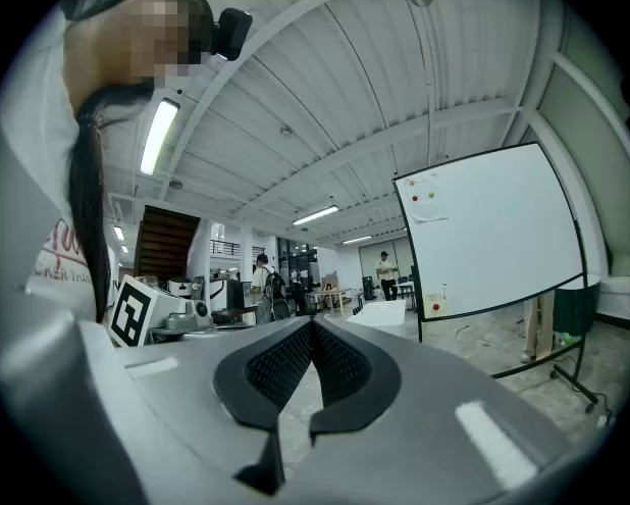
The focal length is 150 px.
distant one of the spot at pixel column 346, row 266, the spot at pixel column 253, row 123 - the spot at pixel column 346, row 266
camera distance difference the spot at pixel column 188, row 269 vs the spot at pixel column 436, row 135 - 1.9 meters
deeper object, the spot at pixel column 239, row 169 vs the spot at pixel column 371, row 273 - the spot at pixel column 371, row 273
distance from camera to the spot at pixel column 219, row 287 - 3.0 meters
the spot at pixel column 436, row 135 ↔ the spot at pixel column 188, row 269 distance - 5.6 meters
